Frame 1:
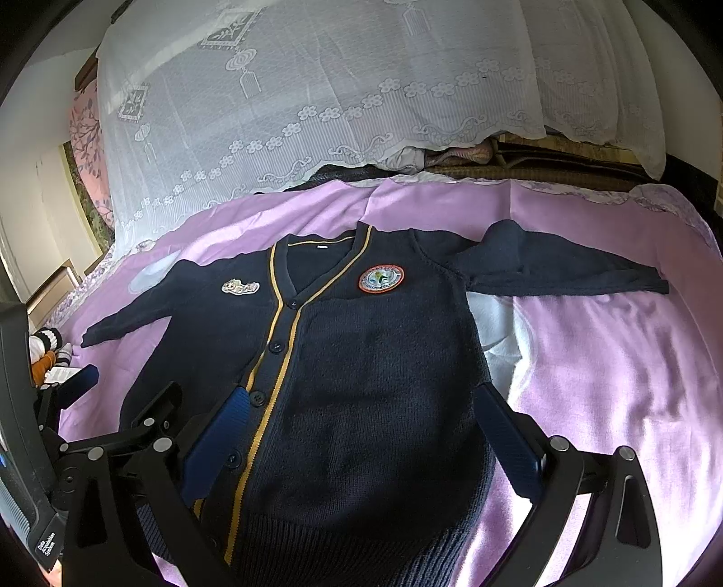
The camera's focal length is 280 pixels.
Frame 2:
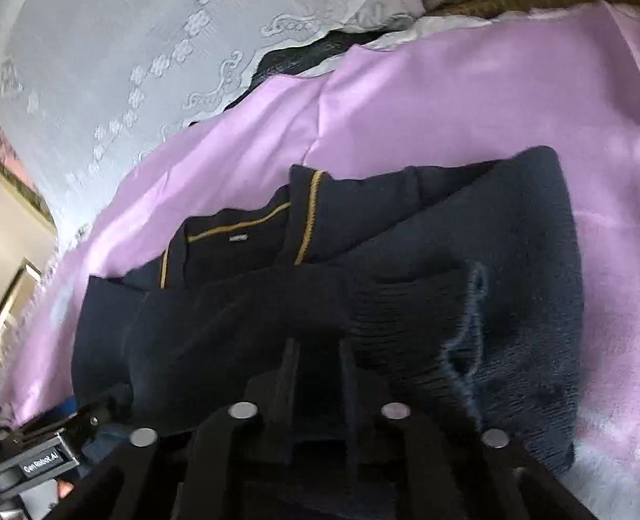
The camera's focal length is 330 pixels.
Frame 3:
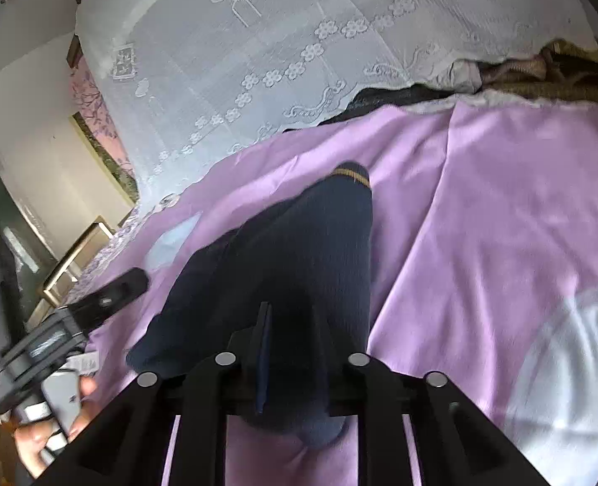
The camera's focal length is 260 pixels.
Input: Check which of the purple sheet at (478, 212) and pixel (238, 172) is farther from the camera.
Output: pixel (238, 172)
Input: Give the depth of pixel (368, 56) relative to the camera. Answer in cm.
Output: 40
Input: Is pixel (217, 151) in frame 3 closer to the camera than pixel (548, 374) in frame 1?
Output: no
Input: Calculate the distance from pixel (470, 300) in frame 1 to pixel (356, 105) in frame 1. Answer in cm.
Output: 56
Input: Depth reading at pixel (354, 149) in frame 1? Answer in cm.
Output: 61
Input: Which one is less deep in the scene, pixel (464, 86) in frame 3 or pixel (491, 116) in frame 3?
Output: pixel (491, 116) in frame 3
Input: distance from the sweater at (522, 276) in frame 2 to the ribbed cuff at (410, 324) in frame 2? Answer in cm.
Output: 4
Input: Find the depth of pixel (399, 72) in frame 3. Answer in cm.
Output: 40
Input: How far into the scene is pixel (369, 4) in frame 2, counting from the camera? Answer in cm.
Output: 33
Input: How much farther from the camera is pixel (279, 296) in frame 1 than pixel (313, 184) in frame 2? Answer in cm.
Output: 12
